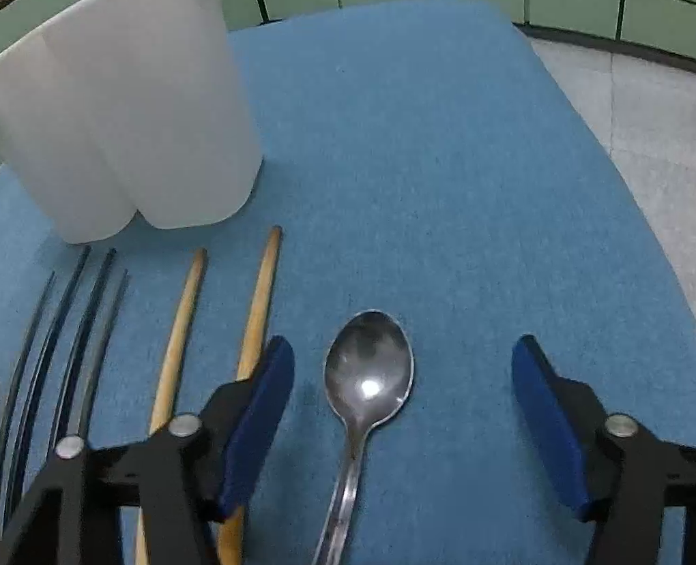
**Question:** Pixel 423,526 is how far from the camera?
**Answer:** 0.106 m.

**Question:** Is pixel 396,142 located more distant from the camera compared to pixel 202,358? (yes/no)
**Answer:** Yes.

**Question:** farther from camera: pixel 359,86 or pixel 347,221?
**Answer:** Pixel 359,86.

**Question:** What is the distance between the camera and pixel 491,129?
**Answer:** 0.204 m.

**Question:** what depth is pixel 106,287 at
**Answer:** 0.191 m.

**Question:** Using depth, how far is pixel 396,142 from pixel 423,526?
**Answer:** 0.179 m.

